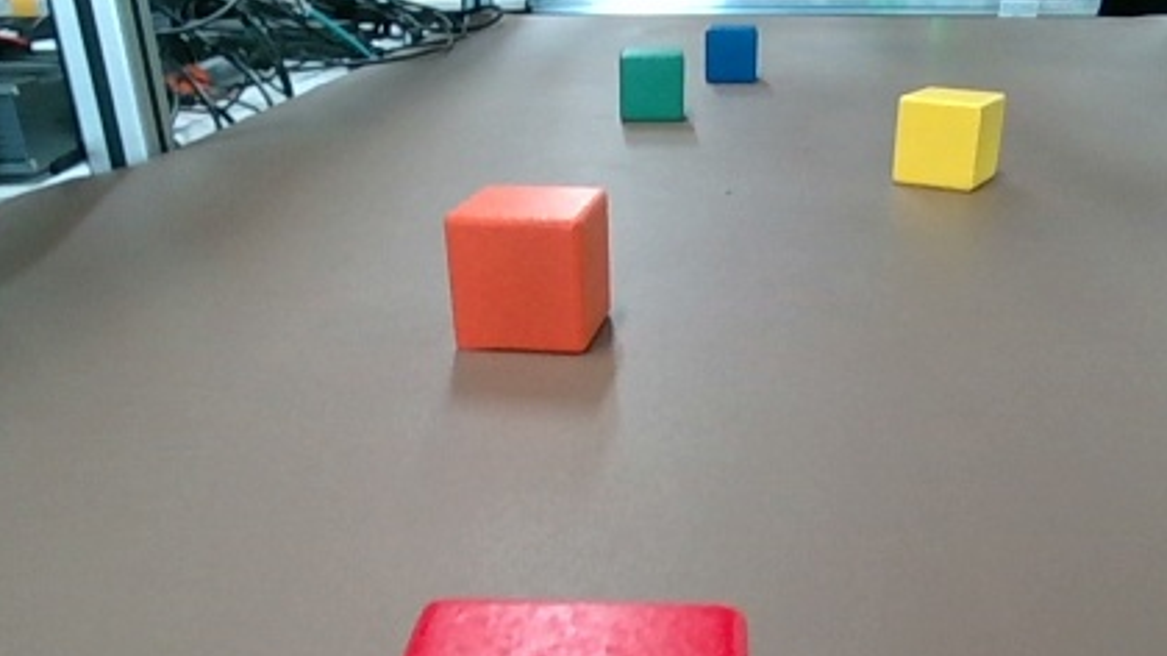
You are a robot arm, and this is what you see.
Query: Suppose the yellow cube @ (948,129) and the blue cube @ (732,45) switched positions. On which side of the blue cube @ (732,45) would the yellow cube @ (948,129) then be, left or right?
Result: Left.
Query: Looking at this photo, which side of the yellow cube @ (948,129) holds the green cube @ (651,73), right or left?
Result: Left.
Query: Using a heat-style depth colormap where near is light and far is dark, would the blue cube @ (732,45) or the yellow cube @ (948,129) be the lighter patch? Answer the blue cube @ (732,45) or the yellow cube @ (948,129).
Result: The yellow cube.
